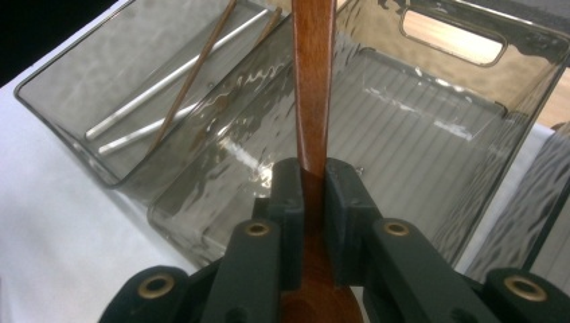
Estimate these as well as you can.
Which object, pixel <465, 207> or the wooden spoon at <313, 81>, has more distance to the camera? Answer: Pixel <465, 207> sits farther back.
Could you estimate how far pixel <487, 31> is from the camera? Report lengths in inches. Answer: It's about 8.8 inches away.
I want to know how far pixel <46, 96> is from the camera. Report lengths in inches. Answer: It's 10.3 inches away.
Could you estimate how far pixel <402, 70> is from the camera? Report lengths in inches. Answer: Approximately 11.5 inches.
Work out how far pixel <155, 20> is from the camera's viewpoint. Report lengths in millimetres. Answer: Around 307 millimetres.
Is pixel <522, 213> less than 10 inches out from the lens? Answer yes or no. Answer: Yes
